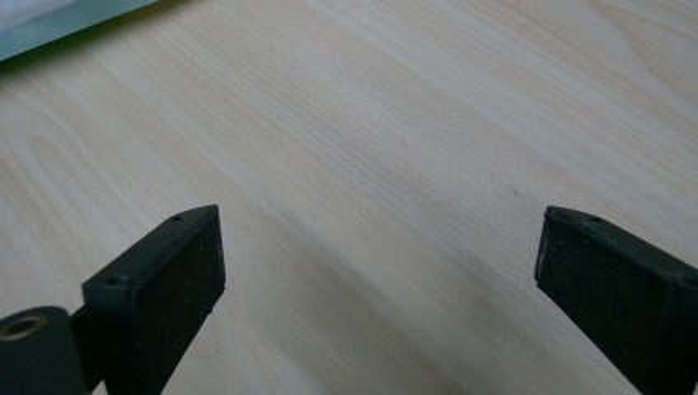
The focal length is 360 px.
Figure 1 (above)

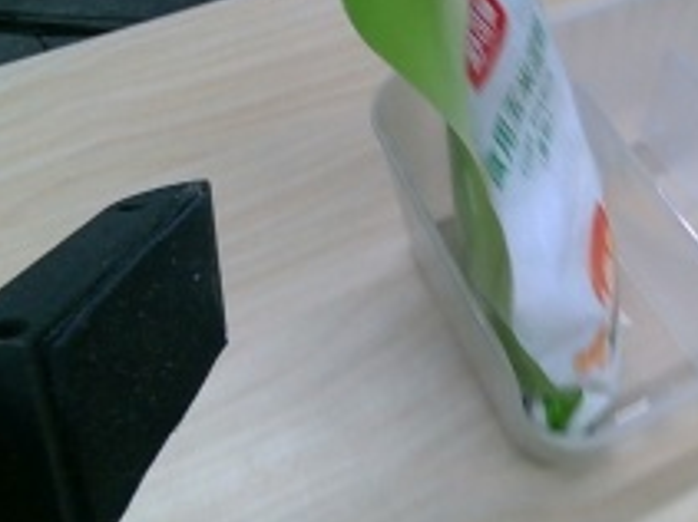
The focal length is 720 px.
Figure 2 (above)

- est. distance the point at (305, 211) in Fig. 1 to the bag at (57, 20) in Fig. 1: 13.2 cm
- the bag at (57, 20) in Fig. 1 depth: 14.8 cm
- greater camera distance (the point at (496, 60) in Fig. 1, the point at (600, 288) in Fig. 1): the point at (496, 60) in Fig. 1
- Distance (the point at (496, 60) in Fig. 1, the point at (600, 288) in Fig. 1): 10.2 cm
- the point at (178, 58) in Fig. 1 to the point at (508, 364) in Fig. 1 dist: 17.8 cm
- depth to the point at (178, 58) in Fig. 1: 16.0 cm
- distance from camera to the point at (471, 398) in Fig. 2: 29.6 cm
